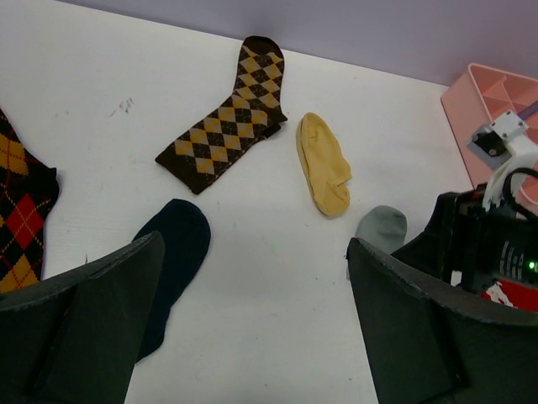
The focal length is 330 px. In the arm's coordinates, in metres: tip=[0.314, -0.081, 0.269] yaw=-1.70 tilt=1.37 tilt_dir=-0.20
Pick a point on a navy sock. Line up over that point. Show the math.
Navy sock: pixel (180, 222)
Going straight down, the gripper lands at: (184, 318)
Gap right in the image ≈ -0.021 m
Gap up in the image ≈ 0.107 m
Image right, in the arm's axes = (cos(yaw), sin(yaw)) = (cos(-1.70), sin(-1.70)) = (-0.129, -0.992)
Image up, in the arm's axes = (-sin(yaw), cos(yaw)) = (0.992, -0.129)
Move = gap right × image right + gap up × image up = -0.021 × (-0.129, -0.992) + 0.107 × (0.992, -0.129) = (0.109, 0.007) m
Goal = tip + move = (0.314, -0.081) + (0.109, 0.007) = (0.423, -0.074) m
Distance to move = √(0.109² + 0.007²) = 0.109 m
Lined up already (within 0.02 m)? 0.109 ≥ 0.02, so no
